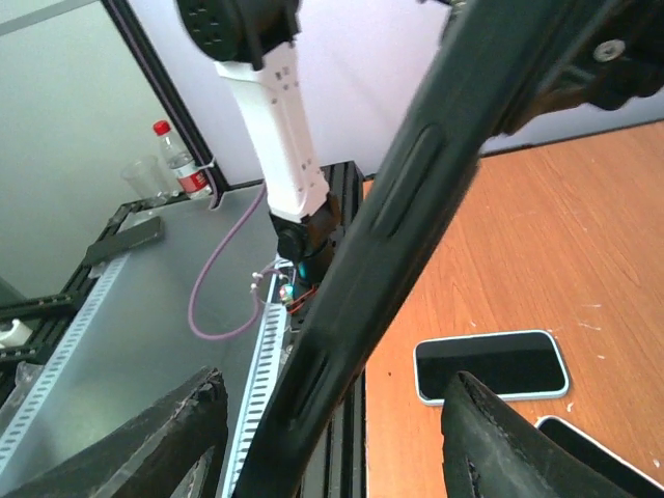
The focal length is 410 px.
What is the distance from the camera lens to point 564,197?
597 millimetres

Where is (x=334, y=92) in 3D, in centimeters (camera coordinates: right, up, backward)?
(0.5, 28.3, -74.4)

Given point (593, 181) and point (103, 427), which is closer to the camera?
point (103, 427)

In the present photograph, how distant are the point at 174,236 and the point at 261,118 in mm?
500

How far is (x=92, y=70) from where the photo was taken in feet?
2.769

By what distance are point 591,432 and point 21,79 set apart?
1.176m

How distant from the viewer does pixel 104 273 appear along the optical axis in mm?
793

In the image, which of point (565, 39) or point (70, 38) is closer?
point (565, 39)

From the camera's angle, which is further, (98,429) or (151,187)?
(151,187)

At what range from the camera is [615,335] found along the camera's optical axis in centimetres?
43.2

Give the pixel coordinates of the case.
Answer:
[415, 229]

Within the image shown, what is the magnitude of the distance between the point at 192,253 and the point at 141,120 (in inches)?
14.33

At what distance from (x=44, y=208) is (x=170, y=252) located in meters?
0.590

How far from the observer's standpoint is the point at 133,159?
38.02 inches

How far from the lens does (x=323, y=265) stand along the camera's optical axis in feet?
1.868

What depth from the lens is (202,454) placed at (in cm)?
8.4

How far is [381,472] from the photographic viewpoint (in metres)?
0.401

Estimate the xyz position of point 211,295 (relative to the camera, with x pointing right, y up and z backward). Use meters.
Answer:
(-0.196, -0.078, -0.660)
